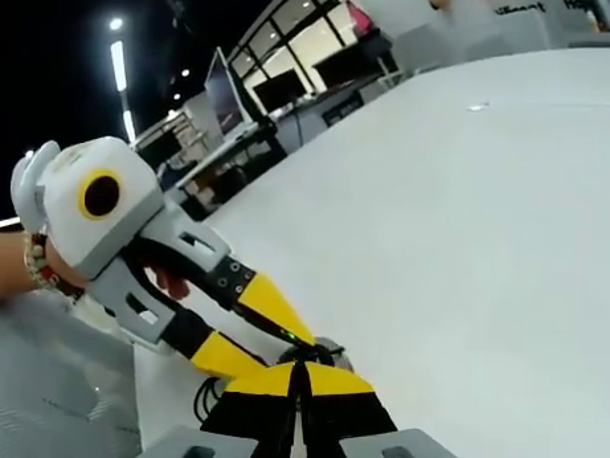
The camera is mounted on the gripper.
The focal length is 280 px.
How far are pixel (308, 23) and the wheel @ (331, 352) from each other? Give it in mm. 4128 millimetres.
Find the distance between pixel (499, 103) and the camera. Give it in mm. 334 millimetres.
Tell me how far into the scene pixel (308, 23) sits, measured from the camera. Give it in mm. 3086 millimetres.
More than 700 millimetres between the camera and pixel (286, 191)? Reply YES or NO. NO.
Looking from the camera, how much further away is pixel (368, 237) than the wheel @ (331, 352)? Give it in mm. 105 millimetres.
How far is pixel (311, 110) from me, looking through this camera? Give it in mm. 2008 millimetres.
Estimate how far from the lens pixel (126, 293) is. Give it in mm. 133 millimetres.
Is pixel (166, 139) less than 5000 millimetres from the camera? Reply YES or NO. YES.
